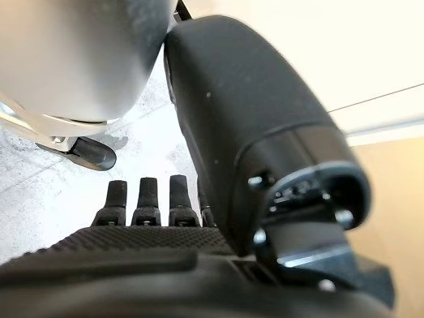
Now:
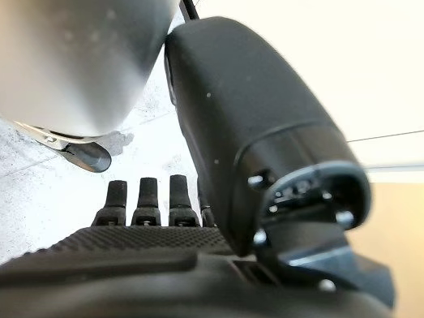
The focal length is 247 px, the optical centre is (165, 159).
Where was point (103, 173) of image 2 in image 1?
[109, 171]
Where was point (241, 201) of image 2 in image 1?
on the gripper
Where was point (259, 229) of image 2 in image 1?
on the gripper
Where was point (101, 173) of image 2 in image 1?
[108, 170]
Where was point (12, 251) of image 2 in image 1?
hidden
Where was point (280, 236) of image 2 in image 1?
on the gripper
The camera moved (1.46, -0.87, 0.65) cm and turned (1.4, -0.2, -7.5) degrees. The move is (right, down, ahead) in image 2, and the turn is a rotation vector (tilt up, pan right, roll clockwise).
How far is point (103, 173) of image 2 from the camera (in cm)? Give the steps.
In image 1: (109, 171)
Lens distortion: small
With the camera's turn undone = (109, 171) rotated by (-1.4, 0.2, 7.5) degrees = (108, 170)
Disparity in x = 108 - 103 = 5 px, too small to triangulate
Depth by eye ~ 59.6 cm
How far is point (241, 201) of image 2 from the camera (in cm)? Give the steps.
In image 1: it moves with the camera, so can't triangulate
Depth by eye ~ 5.3 cm
